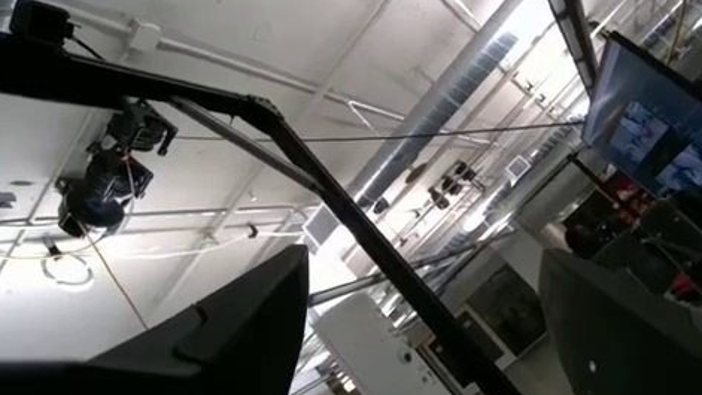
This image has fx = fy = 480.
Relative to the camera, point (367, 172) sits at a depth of 3.82 metres.
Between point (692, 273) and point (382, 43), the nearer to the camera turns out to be point (692, 273).
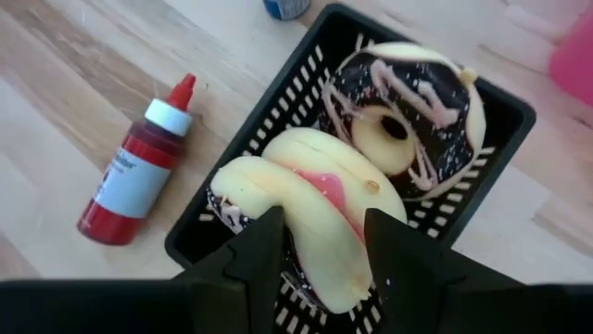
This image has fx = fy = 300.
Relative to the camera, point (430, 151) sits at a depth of 0.14 metres.
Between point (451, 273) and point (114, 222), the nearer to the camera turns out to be point (451, 273).
